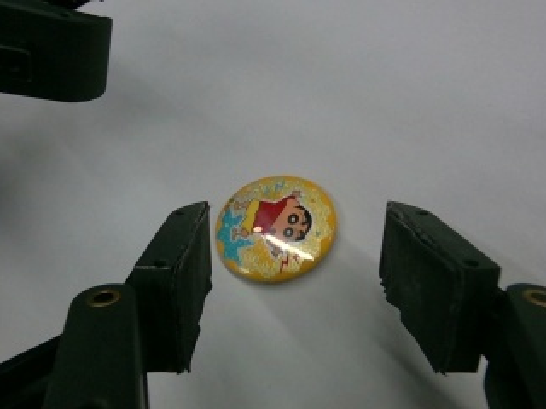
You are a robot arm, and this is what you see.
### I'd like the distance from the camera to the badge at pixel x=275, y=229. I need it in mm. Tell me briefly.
The z-distance from the camera to the badge at pixel x=275, y=229 is 130 millimeters.

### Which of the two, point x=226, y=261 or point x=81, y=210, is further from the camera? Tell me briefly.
Comparing point x=226, y=261 with point x=81, y=210, the object at greater depth is point x=81, y=210.

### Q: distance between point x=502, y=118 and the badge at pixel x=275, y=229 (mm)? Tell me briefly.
distance from point x=502, y=118 to the badge at pixel x=275, y=229 is roughly 101 millimeters

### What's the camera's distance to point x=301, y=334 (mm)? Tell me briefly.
In this image, the depth of point x=301, y=334 is roughly 115 millimeters.

